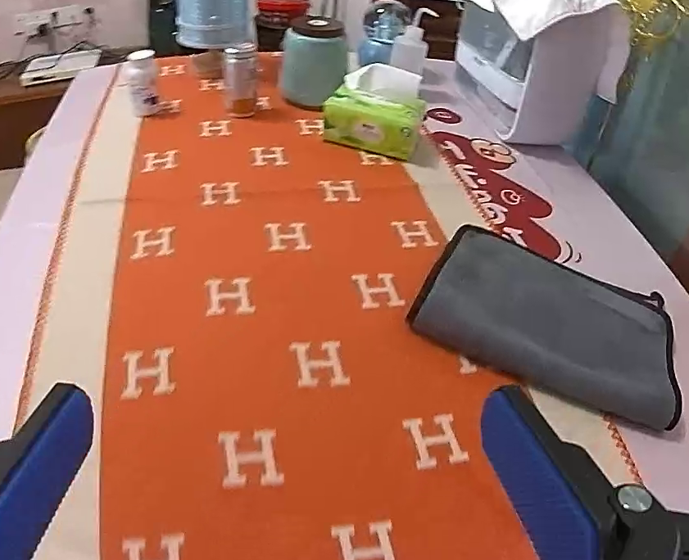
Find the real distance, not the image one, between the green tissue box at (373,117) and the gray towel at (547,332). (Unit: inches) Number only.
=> 14.7
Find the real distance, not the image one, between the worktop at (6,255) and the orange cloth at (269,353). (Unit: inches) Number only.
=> 13.0
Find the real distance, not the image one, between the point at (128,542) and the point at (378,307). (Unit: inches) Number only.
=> 12.3
